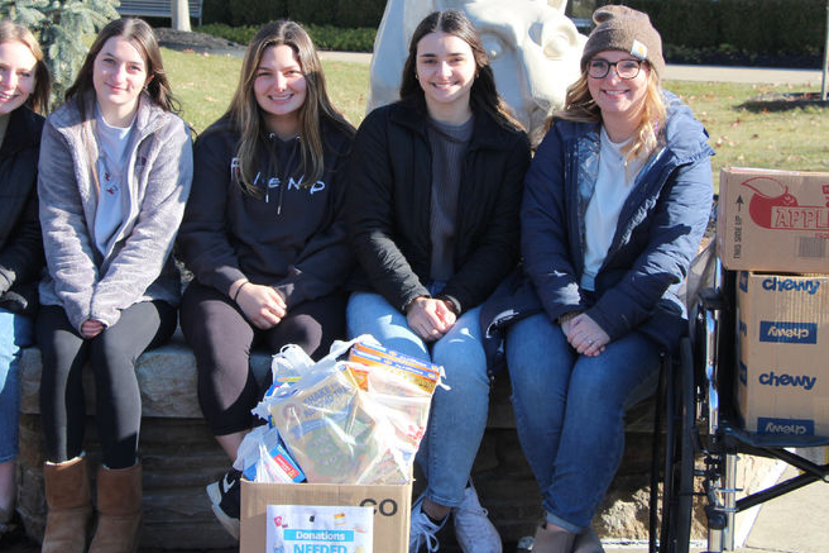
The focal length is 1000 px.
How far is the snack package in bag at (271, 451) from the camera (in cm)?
256.8
